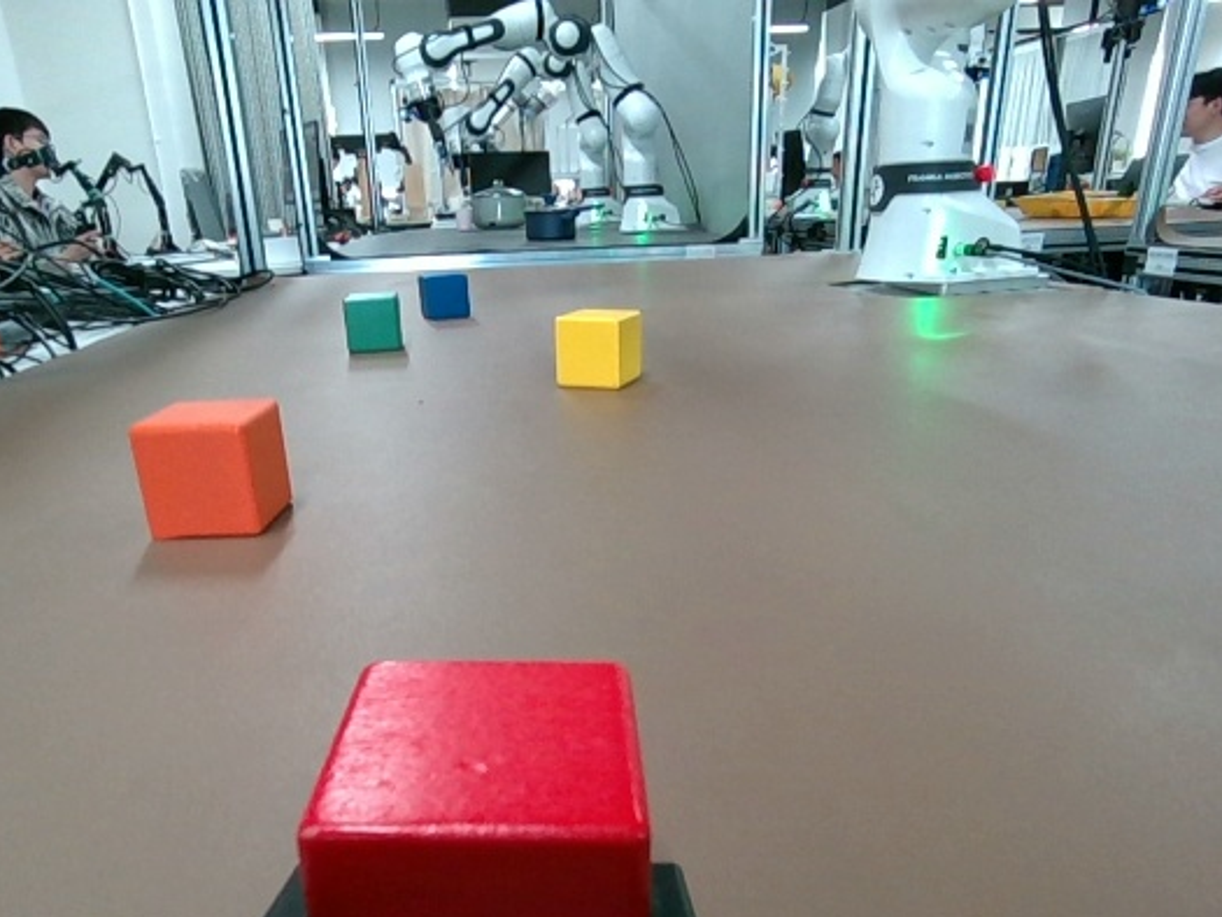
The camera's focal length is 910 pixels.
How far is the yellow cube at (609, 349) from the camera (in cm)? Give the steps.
True span ≈ 6.0 cm
Endpoints: (557, 349), (641, 349)
Apparent span = 641 − 557 = 84 px
Distance from the camera = focal length × true span ÷ apparent span = 910 × 6.0 ÷ 84 = 65.0 cm
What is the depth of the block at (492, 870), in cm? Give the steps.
True span ≈ 4.8 cm
Endpoints: (303, 870), (648, 870)
Apparent span = 648 − 303 = 345 px
Distance from the camera = focal length × true span ÷ apparent span = 910 × 4.8 ÷ 345 = 12.7 cm
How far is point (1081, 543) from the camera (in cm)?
34.0
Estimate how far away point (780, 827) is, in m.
0.20
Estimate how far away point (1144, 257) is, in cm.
173.0
